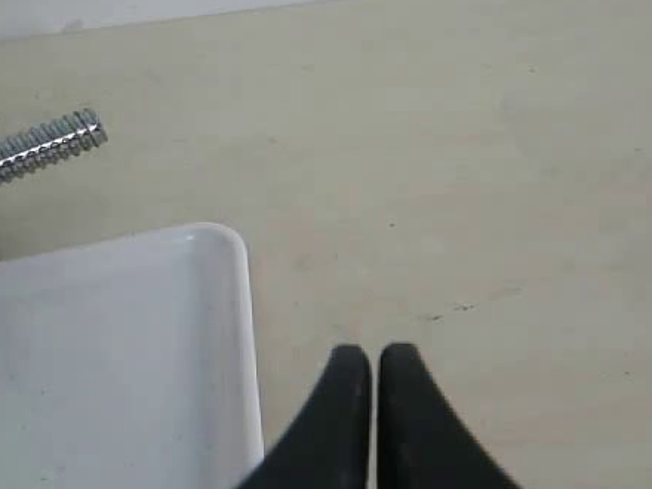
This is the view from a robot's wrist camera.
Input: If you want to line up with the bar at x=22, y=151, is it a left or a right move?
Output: Left.
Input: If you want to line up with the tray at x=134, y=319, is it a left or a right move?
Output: Left.
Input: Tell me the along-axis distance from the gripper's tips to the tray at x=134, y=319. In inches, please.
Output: Roughly 8.7 inches ahead of the tips.
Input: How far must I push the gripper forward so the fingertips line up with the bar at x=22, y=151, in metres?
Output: The bar at x=22, y=151: 0.265 metres.
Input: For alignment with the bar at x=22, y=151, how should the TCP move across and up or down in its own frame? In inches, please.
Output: Aligning the claw with the bar at x=22, y=151 in the tool frame takes 7.2 inches left and 1.5 inches down.
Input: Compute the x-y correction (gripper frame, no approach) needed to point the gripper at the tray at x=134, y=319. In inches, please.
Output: The gripper should go 4.8 inches left and 4.4 inches down.
